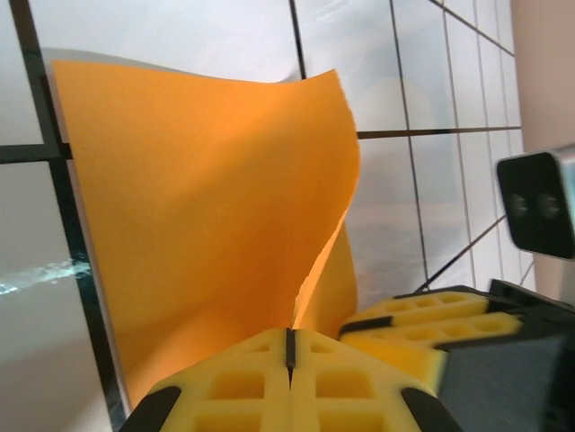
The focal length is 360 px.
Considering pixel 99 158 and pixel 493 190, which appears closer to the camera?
pixel 99 158

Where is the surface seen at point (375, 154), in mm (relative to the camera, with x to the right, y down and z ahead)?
(49, -35, 195)

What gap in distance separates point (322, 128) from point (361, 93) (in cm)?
5.5

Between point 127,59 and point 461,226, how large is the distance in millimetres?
280

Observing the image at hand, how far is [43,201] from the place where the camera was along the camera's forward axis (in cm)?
8.1

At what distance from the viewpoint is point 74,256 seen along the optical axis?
3.36 inches

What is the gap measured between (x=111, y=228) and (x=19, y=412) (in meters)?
0.044

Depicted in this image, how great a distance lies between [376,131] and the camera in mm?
197

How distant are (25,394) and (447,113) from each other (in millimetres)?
305

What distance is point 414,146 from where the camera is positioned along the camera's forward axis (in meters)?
0.233

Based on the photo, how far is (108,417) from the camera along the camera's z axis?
0.293ft

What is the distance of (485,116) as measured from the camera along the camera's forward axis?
0.370m

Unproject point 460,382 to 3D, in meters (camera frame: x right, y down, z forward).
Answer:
(0.054, 0.050, 0.108)

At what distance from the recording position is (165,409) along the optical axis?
5.8 centimetres

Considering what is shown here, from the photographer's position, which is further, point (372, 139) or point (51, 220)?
point (372, 139)

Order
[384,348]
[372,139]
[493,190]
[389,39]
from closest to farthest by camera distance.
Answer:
[384,348] < [372,139] < [389,39] < [493,190]

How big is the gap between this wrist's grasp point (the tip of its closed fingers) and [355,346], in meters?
0.046

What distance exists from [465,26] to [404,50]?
6.20 inches

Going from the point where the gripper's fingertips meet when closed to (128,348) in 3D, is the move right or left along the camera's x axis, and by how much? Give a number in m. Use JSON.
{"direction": "left", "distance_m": 0.043}

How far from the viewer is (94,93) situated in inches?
3.52

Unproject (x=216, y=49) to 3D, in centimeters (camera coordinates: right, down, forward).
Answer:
(-2.3, -5.7, 11.9)

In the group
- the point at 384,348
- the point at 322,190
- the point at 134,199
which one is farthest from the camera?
the point at 322,190

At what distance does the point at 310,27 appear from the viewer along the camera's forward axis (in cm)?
15.7

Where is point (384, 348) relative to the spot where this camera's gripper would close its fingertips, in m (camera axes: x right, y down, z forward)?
(0.032, 0.010, 0.027)

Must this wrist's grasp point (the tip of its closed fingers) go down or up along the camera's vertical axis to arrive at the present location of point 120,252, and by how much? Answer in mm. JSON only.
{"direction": "up", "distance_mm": 25}

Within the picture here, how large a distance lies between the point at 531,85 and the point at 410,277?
0.472m

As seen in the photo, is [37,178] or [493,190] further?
[493,190]
